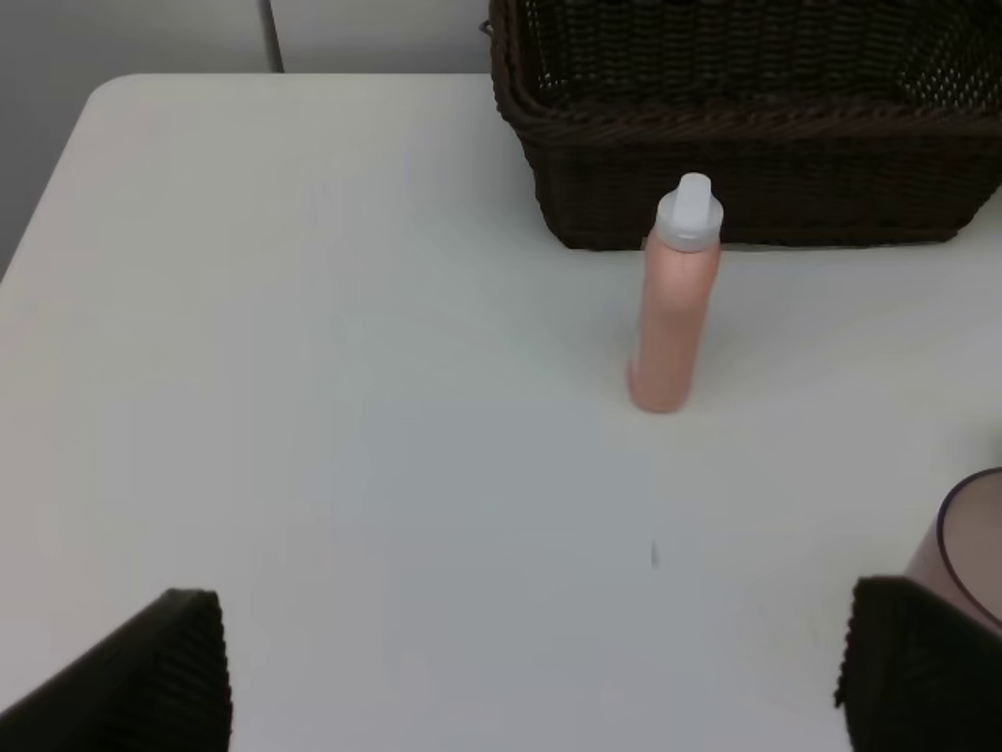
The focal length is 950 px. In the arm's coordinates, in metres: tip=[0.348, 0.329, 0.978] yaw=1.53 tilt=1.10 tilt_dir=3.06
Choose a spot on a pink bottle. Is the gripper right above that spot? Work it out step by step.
Pink bottle: pixel (677, 300)
Going straight down, the gripper lands: below the picture
Error right in the picture ~ 0.086 m
Error up in the picture ~ 0.232 m
Picture right, in the arm's axes = (cos(yaw), sin(yaw)) = (cos(1.53), sin(1.53)) = (0.041, 0.999)
Picture up, in the arm's axes = (-sin(yaw), cos(yaw)) = (-0.999, 0.041)
Move = error right * picture right + error up * picture up = 0.086 * (0.041, 0.999) + 0.232 * (-0.999, 0.041) = (-0.228, 0.095) m
Goal = tip + move = (0.348, 0.329) + (-0.228, 0.095) = (0.120, 0.424) m
Length of the move = sqrt((-0.228)**2 + 0.095**2) = 0.247 m
Lined up (within 0.02 m)? 0.247 >= 0.02, so no
